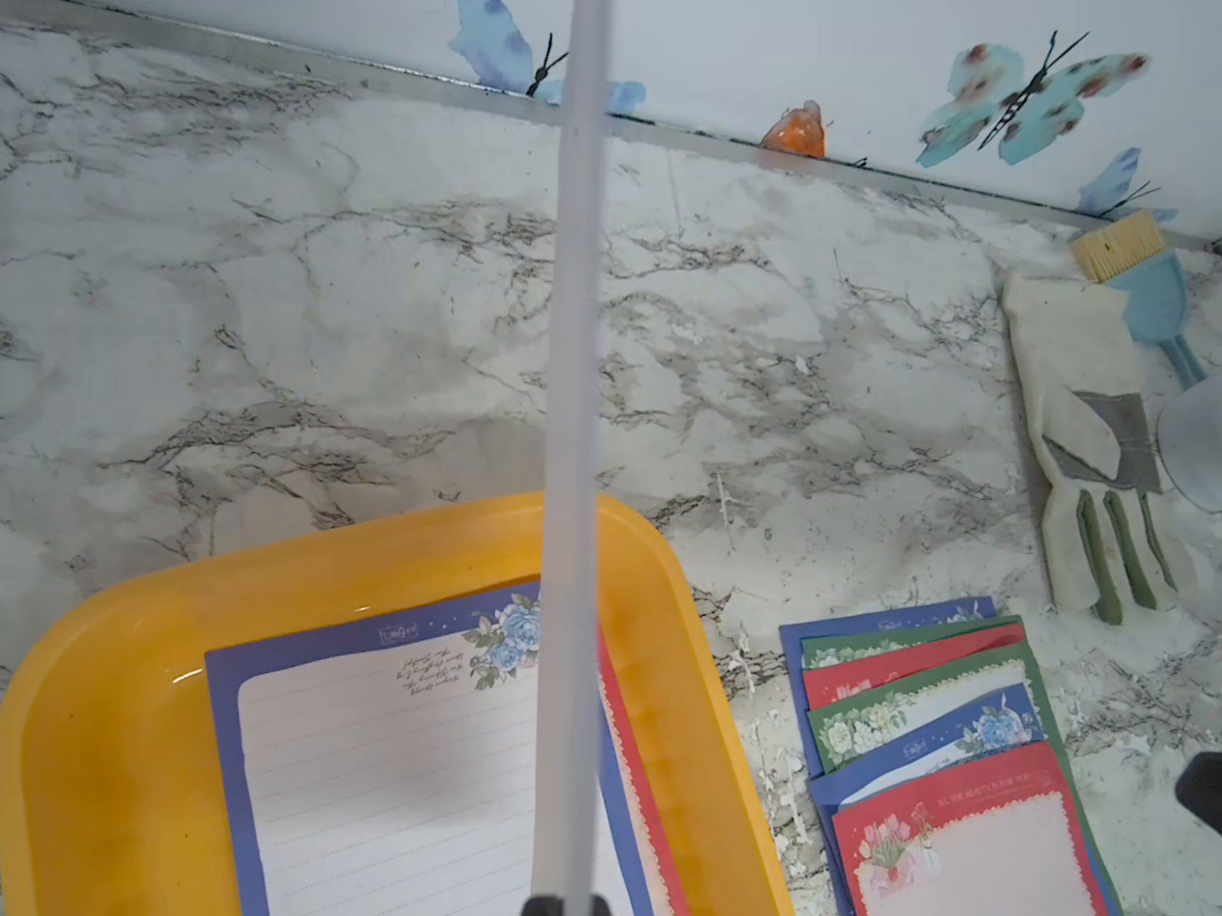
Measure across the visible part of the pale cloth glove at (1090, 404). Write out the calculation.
Actual span ≈ 24.4 cm
Edge pixels: (1068, 280), (1127, 604)
Span in pixels = sqrt((1127 - 1068)^2 + (604 - 280)^2) = 329 px
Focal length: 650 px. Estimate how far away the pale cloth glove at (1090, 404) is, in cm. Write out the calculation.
Depth = focal length * actual span / span in pixels = 650 * 24.4 / 329 = 48.2 cm
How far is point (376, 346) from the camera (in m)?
0.34
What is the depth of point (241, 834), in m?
0.26
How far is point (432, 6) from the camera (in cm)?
35.4
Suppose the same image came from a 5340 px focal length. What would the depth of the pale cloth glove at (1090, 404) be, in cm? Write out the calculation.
Depth = focal length * actual span / span in pixels = 5340 * 24.4 / 329 = 396.0 cm
